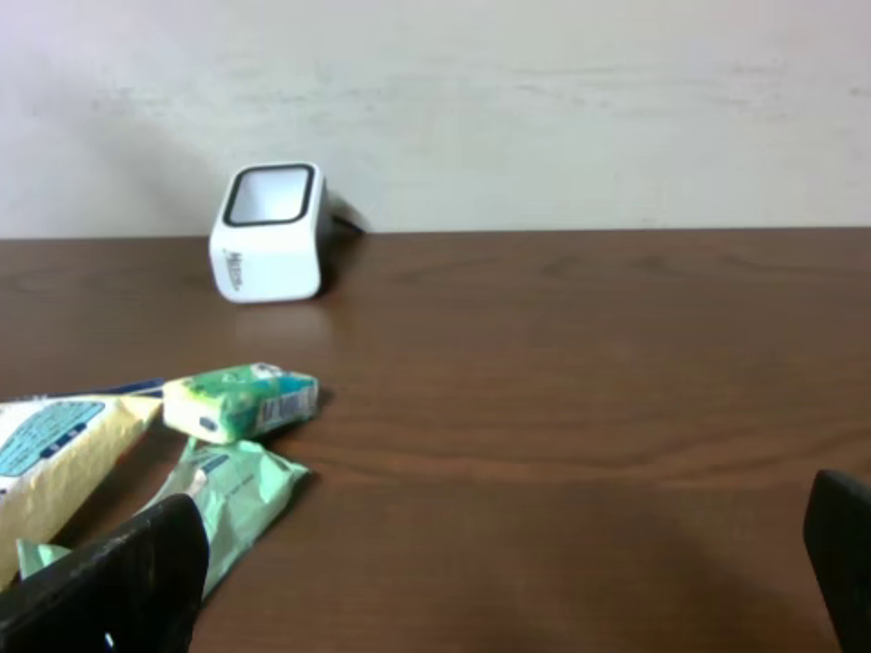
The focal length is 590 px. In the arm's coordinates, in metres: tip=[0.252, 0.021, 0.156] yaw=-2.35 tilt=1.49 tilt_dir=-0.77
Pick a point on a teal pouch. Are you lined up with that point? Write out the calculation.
Teal pouch: at (236, 479)
Going straight down, the gripper lands: below the picture
Gap right in the picture ≈ -0.132 m
Gap up in the picture ≈ 0.146 m
Picture right, in the arm's axes = (cos(yaw), sin(yaw)) = (cos(-2.35), sin(-2.35)) = (-0.703, -0.711)
Picture up, in the arm's axes = (-sin(yaw), cos(yaw)) = (0.711, -0.703)
Move = gap right · picture right + gap up · picture up = -0.132 · (-0.703, -0.711) + 0.146 · (0.711, -0.703) = (0.197, -0.009) m
Target = tip + move = (0.252, 0.021) + (0.197, -0.009) = (0.449, 0.012) m
Distance to move = √(0.197² + (-0.009)²) = 0.197 m
Lined up (within 0.02 m)? 0.197 ≥ 0.02, so no
